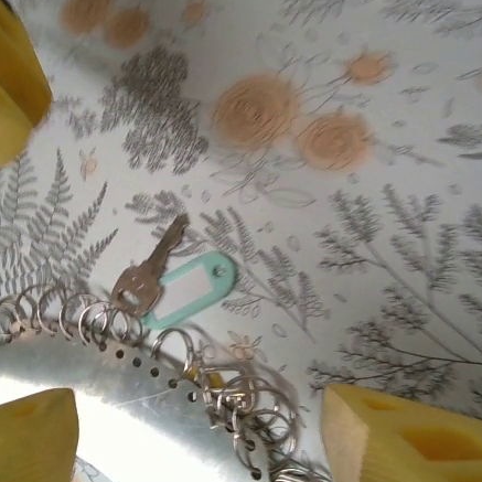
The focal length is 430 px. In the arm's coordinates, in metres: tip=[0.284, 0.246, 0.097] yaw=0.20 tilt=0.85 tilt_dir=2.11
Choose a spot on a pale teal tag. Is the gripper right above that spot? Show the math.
Pale teal tag: pixel (186, 290)
Where the gripper would land: (275, 403)
Offset right in the image ≈ -0.035 m
Offset up in the image ≈ 0.048 m
Image right, in the arm's axes = (cos(yaw), sin(yaw)) = (cos(0.20), sin(0.20)) = (0.980, 0.199)
Image up, in the arm's axes = (-sin(yaw), cos(yaw)) = (-0.199, 0.980)
Move = offset right * image right + offset up * image up = -0.035 * (0.980, 0.199) + 0.048 * (-0.199, 0.980) = (-0.044, 0.040) m
New position = tip + move = (0.284, 0.246) + (-0.044, 0.040) = (0.240, 0.286) m
Distance to move = sqrt((-0.044)^2 + 0.040^2) = 0.059 m
Lined up (within 0.02 m)? 0.059 >= 0.02, so no
